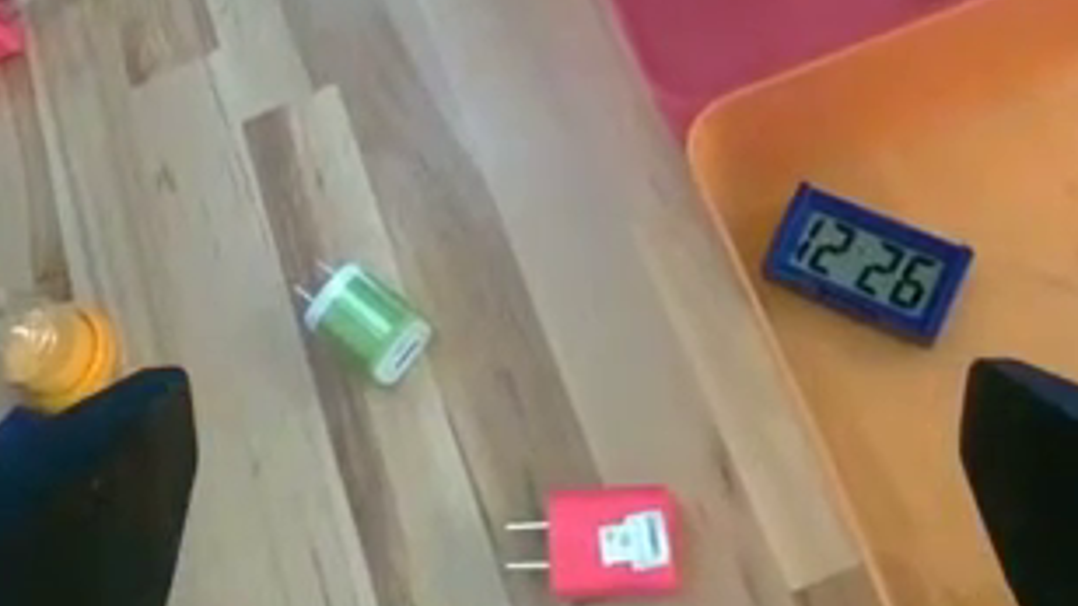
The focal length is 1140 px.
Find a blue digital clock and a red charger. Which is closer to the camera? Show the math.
Blue digital clock: pixel (859, 260), depth ~ 38.4 cm
Red charger: pixel (607, 558), depth ~ 34.9 cm
Comparison: 34.9 < 38.4
Closer to the camera: red charger
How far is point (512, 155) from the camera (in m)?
0.444
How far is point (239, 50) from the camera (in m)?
0.493
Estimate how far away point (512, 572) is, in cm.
38.6
